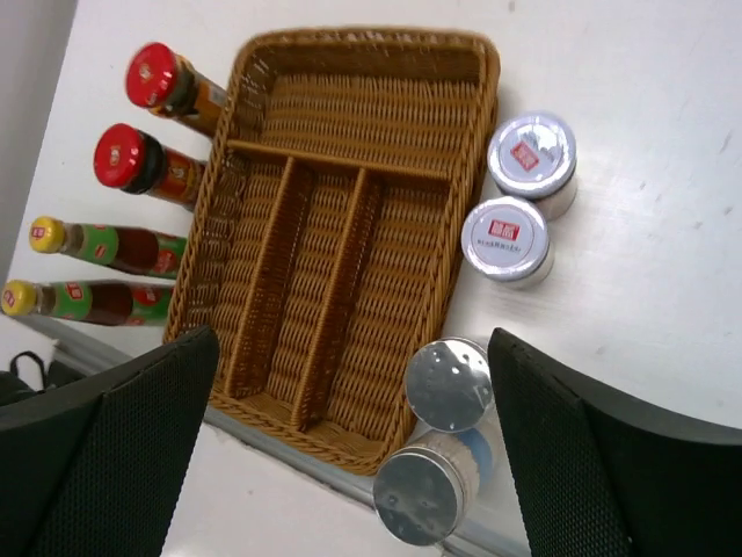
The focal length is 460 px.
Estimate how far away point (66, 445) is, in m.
0.076
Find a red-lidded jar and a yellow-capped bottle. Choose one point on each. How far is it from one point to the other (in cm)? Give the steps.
Red-lidded jar: pixel (132, 163), depth ≈ 44.2 cm
Yellow-capped bottle: pixel (122, 248), depth ≈ 45.4 cm
Difference across the image ≈ 8.5 cm
Depth difference = 45.4 − 44.2 = 1.2 cm
Total distance = √(difference across the image² + depth difference²) = √(8.5² + 1.2²) = 8.6 cm
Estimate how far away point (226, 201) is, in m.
0.517
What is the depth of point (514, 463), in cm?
12.0
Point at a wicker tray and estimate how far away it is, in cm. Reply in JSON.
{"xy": [341, 185], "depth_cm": 48.8}
